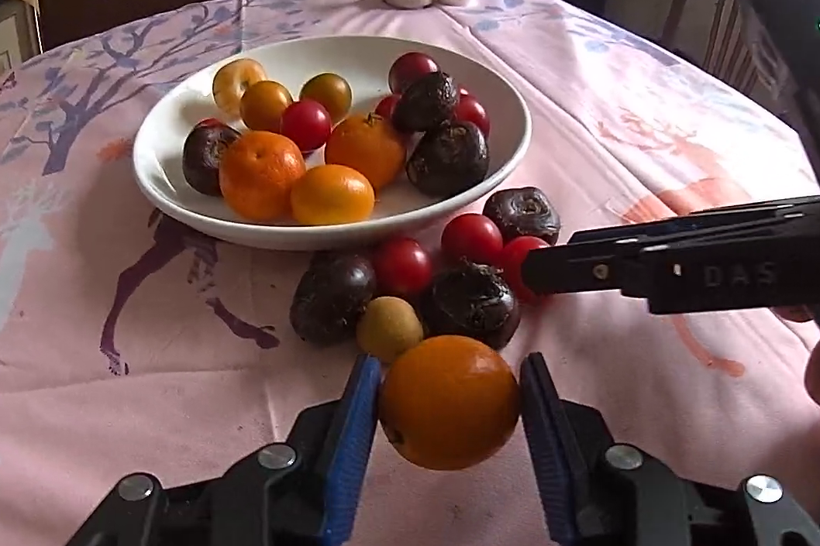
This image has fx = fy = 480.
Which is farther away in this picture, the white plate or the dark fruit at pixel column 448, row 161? the white plate
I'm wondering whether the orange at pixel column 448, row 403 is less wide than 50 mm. yes
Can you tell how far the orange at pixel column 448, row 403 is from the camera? roughly 106 mm
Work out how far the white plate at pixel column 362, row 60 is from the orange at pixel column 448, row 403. roughly 343 mm
